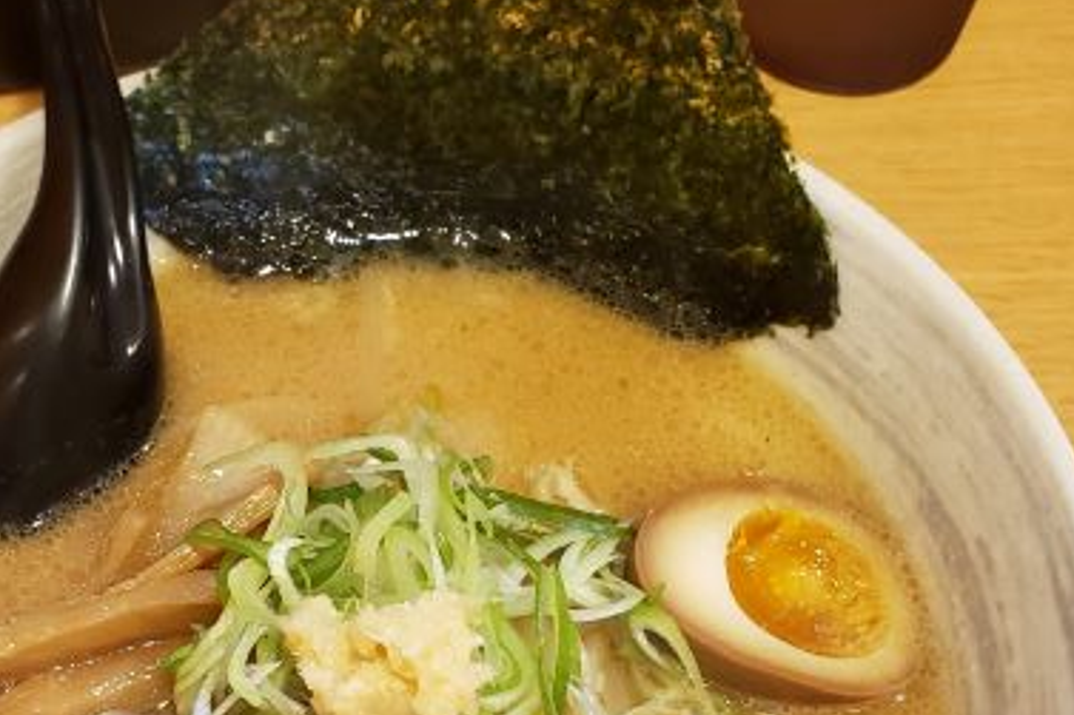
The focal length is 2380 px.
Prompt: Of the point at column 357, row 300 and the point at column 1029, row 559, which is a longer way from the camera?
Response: the point at column 357, row 300

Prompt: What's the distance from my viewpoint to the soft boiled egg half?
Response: roughly 14.4 inches

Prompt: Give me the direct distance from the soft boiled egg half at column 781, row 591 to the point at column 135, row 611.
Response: roughly 3.9 inches

